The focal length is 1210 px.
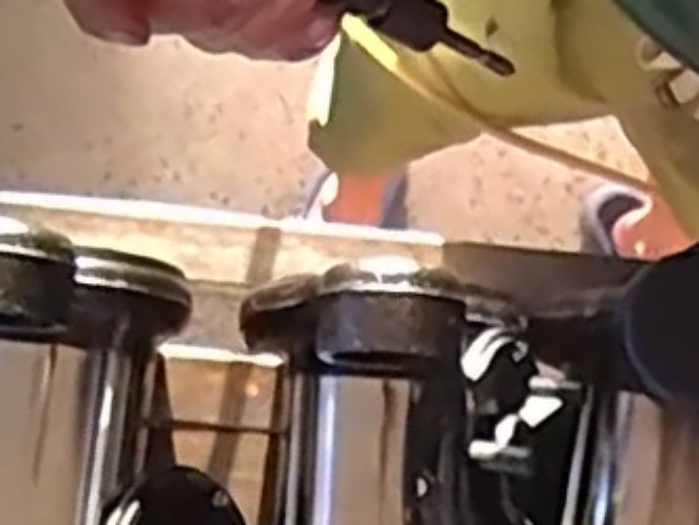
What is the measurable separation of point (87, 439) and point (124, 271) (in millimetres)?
70

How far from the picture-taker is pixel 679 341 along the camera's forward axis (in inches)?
16.69

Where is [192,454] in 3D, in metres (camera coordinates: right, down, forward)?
(-0.076, 0.091, 0.590)

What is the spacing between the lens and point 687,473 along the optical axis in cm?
52.5

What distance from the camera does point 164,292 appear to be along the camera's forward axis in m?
0.52

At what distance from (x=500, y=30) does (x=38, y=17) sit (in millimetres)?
1085

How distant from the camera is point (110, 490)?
507mm

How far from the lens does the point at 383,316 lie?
1.463 ft

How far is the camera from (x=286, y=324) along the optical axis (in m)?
0.51

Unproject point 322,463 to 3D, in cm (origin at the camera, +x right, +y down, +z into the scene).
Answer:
(-1.2, 8.3, 52.2)

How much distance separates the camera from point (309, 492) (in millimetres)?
523

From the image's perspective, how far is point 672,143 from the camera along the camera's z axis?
0.69 metres

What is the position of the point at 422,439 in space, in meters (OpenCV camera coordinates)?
(0.029, 0.072, 0.516)

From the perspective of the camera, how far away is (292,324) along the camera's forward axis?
0.50m
